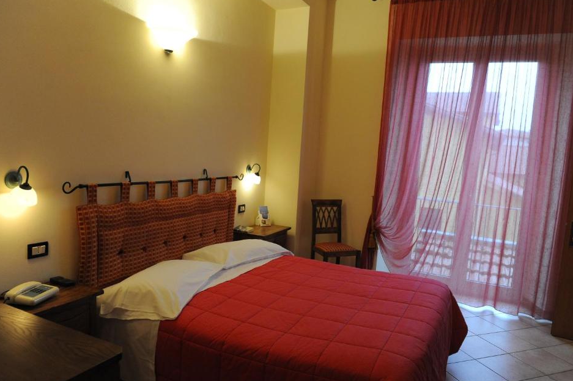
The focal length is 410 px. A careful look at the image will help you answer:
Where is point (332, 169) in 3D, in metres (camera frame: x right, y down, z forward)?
(0.54, -0.24, 4.71)

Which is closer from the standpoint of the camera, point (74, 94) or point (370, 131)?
point (74, 94)

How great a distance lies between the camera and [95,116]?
2453mm

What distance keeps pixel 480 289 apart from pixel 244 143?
9.06 ft

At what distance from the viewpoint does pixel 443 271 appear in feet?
13.6

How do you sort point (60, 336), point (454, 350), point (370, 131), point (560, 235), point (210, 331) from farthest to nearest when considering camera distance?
point (370, 131), point (560, 235), point (454, 350), point (210, 331), point (60, 336)

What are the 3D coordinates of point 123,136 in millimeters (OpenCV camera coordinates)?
(-1071, -353, 2672)

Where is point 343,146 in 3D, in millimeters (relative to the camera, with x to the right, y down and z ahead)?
(651, -503, 4631)

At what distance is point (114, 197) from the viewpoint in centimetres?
263

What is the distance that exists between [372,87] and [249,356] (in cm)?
337

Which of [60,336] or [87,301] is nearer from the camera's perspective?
[60,336]

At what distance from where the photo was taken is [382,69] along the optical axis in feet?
14.3

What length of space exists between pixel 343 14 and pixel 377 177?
1846mm

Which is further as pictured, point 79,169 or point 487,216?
point 487,216

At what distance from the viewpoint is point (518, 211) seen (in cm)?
383

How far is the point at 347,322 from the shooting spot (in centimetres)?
218

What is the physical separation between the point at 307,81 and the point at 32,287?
3.22m

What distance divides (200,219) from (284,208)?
132 cm

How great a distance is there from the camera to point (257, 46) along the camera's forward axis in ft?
13.5

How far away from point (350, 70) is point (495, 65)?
1.46 m

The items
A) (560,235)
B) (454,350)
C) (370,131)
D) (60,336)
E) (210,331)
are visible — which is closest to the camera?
(60,336)

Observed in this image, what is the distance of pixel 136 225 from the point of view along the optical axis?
8.87 feet

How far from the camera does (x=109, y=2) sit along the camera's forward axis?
247 centimetres
